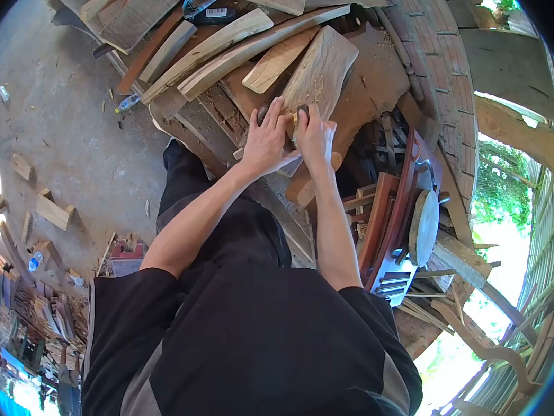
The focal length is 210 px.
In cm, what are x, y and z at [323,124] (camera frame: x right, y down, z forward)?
(9.8, -17.2, 40.8)

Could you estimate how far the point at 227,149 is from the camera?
0.65 m

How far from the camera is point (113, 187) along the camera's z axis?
110.5cm

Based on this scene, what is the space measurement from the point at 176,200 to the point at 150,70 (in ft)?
1.09

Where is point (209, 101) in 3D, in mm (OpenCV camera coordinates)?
(-168, -274, 476)

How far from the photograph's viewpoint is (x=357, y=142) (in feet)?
2.99

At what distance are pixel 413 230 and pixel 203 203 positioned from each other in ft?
2.15

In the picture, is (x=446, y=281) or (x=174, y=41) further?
(x=446, y=281)

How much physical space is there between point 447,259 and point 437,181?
0.75m

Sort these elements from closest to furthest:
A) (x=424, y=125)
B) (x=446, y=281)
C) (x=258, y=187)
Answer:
(x=258, y=187), (x=424, y=125), (x=446, y=281)

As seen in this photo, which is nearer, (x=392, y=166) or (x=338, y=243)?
(x=338, y=243)

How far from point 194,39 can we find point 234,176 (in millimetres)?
369

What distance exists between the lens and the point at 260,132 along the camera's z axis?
0.44 meters

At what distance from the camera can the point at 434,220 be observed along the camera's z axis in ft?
2.34

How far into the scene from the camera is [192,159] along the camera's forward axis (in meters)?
0.66

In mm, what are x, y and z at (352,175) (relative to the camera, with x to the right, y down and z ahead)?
(335, -145, 892)

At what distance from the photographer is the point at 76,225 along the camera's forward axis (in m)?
1.05

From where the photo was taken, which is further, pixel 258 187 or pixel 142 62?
pixel 258 187

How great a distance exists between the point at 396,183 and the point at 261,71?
1.752ft

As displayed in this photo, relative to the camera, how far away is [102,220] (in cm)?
115.4

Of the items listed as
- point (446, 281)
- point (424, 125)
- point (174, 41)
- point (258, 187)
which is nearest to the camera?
point (174, 41)

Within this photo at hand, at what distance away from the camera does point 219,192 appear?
1.271ft

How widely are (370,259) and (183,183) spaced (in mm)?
633
